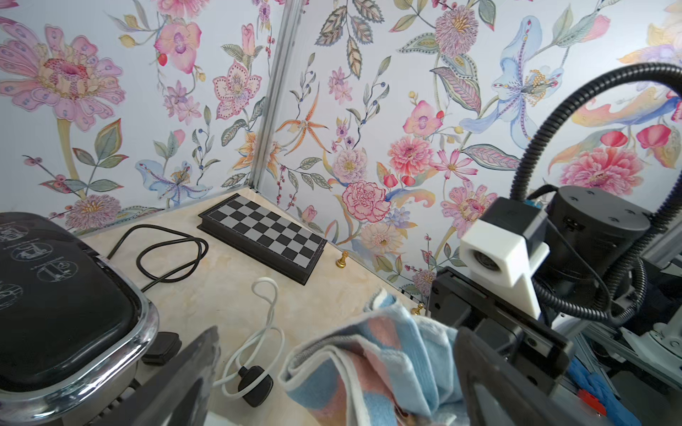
Seen from the wrist camera, the cloth seen at [375, 371] sits off the gripper axis vertically, at 2 inches down.
The cloth seen at [375, 371] lies at roughly 5 inches from the camera.
